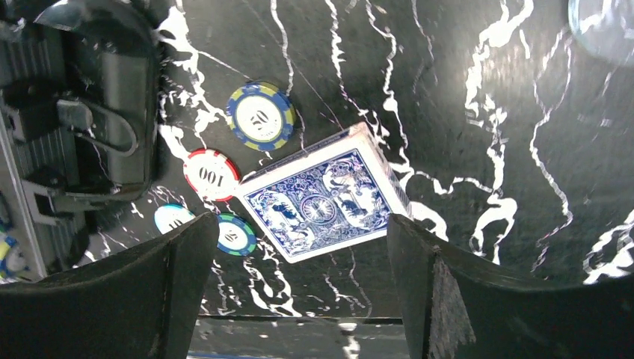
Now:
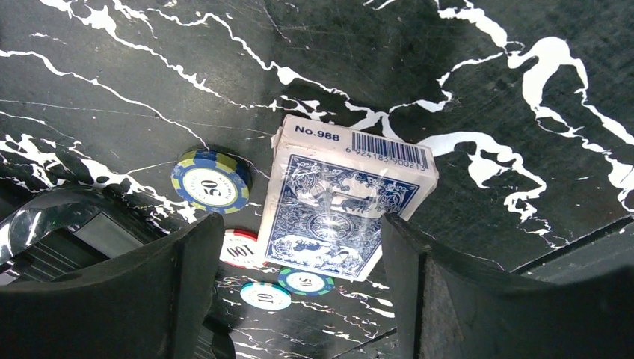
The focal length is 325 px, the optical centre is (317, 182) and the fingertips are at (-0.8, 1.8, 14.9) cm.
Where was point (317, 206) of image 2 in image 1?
[328, 190]
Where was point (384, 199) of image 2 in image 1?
[372, 217]
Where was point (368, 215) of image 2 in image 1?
[350, 221]
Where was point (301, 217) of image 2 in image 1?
[308, 189]
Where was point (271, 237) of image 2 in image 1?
[268, 186]
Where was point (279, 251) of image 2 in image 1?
[260, 200]
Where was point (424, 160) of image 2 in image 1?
[410, 214]
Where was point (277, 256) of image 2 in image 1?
[253, 203]
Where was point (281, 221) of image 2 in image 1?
[291, 181]
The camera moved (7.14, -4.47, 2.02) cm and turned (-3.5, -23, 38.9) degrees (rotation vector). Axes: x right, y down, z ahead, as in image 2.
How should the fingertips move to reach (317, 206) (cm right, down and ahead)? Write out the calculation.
Match in image 1: (328, 190)
Lens distortion: small
Corrected for the turn = (328, 190) rotated by (3.5, 23, -38.9) degrees = (453, 116)
Shift in x = 453 - 317 = 136 px
Pixels from centre = 453 - 317 = 136 px
Depth = (focal length × move right - pixels from centre × move ahead) / shift = (325 × 7.14 - 136 × 2.02) / 136 = (2320.5 - 274.72) / 136 = 2045.78 / 136 = 15.0 cm
Right of the camera = (x - centre x) × depth / focal length = (317 - 317) × 15.0 / 325 = 0.0 cm
Down from the camera = (y - centre y) × depth / focal length = (206 - 182) × 15.0 / 325 = 1.1 cm
Offset = (right, down, depth) - fingertips = (0.0, 1.1, 15.0) - (-0.8, 1.8, 14.9) = (0.8, -0.7, 0.1) cm
Would the fingertips close on that exact spot? maybe
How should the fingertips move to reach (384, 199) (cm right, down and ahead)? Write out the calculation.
Match in image 1: (372, 217)
Lens distortion: small
Corrected for the turn = (372, 217) rotated by (3.5, 23, -38.9) degrees = (519, 105)
Shift in x = 519 - 384 = 135 px
Pixels from centre = 519 - 317 = 202 px
Depth = (focal length × move right - pixels from centre × move ahead) / shift = (325 × 7.14 - 202 × 2.02) / 135 = (2320.5 - 408.04) / 135 = 1912.46 / 135 = 14.2 cm
Right of the camera = (x - centre x) × depth / focal length = (384 - 317) × 14.2 / 325 = 2.9 cm
Down from the camera = (y - centre y) × depth / focal length = (199 - 182) × 14.2 / 325 = 0.7 cm
Offset = (right, down, depth) - fingertips = (2.9, 0.7, 14.2) - (-0.8, 1.8, 14.9) = (3.7, -1.1, -0.7) cm
Would the fingertips close on that exact spot? maybe
